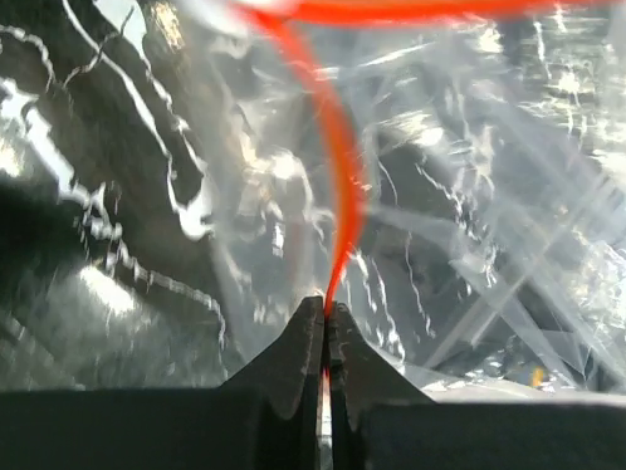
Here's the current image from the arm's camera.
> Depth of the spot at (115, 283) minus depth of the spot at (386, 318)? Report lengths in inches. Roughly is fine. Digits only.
-4
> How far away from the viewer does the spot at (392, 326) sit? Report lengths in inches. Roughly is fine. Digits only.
12
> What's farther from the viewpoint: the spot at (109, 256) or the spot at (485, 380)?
spot at (485, 380)
